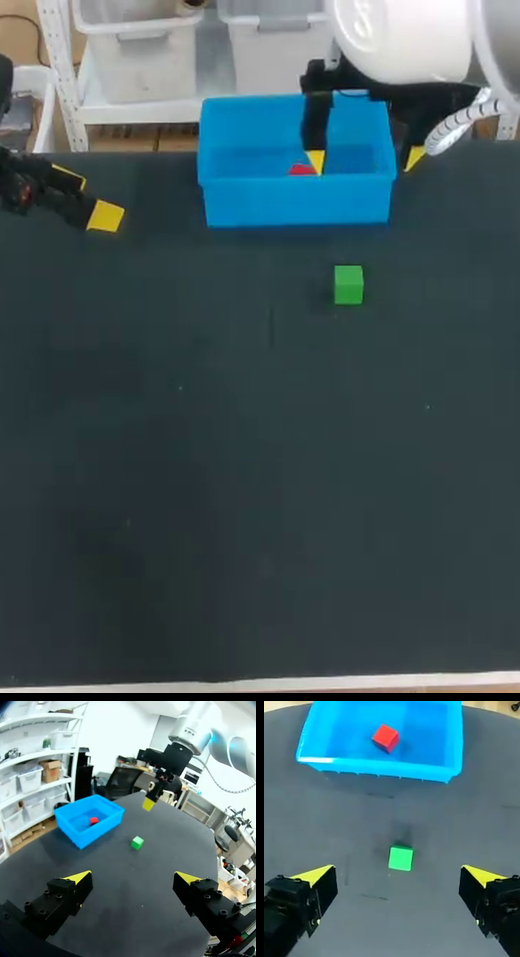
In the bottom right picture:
More than 0.8 inches wide: is that true of the green cube at pixel (400,856)? Answer: yes
What distance separates the box at pixel (458,724) from the camera? No need to be exact. Answer: 8 inches
Guess how far the red cube at pixel (386,736) is from the lens. No need to be exact. Answer: 10 inches
